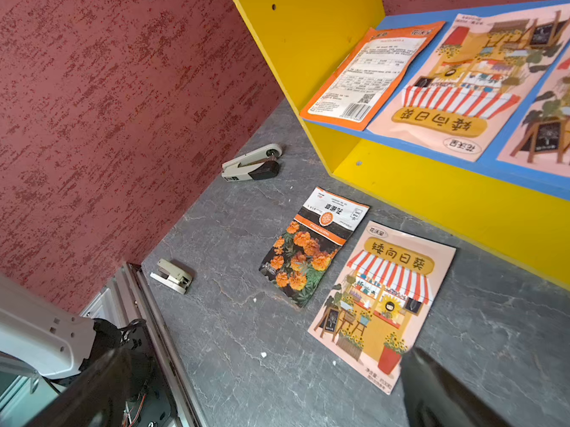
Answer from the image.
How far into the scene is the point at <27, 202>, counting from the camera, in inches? ~21.0 inches.
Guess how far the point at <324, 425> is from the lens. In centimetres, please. ~33.2 centimetres.
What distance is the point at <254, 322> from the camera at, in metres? ~0.441 metres.
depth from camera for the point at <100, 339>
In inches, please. ~15.2 inches.
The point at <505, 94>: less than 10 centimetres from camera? No.
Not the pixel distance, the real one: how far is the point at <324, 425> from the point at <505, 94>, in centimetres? ~36.0 centimetres.
